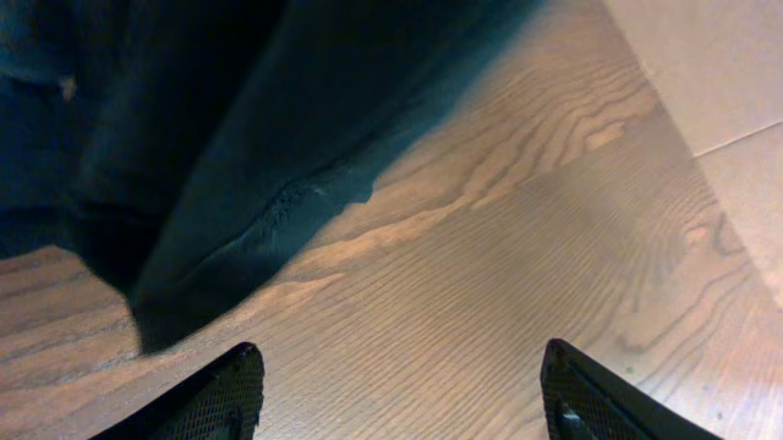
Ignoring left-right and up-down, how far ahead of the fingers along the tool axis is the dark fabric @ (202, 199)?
15.1cm.

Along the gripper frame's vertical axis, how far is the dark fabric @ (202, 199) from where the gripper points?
It's 2.3cm down.

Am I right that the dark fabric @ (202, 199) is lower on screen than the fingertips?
No.

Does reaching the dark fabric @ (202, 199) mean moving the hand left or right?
It's left for the dark fabric @ (202, 199).

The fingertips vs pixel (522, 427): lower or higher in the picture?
The fingertips are higher in the picture.

